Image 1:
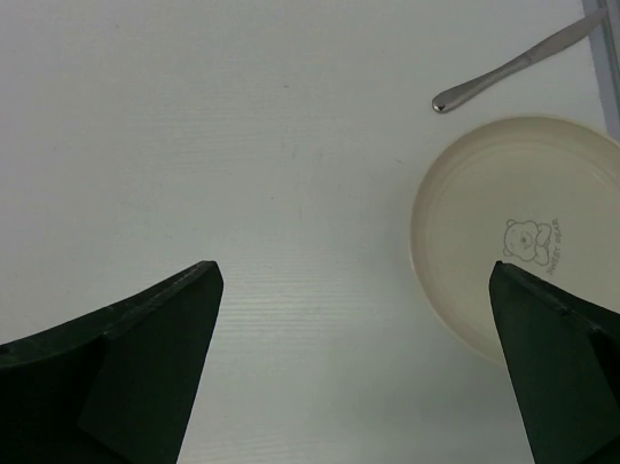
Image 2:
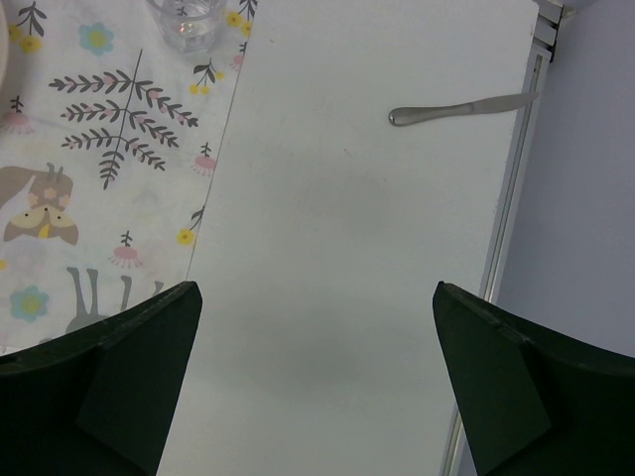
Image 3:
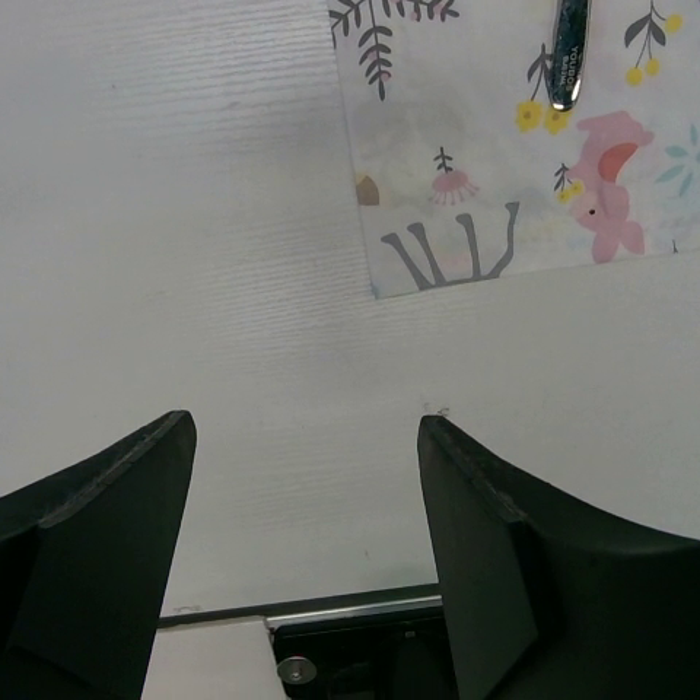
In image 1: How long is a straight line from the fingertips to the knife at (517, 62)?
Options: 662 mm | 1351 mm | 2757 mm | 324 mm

324 mm

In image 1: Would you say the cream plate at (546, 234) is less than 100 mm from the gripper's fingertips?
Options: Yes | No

No

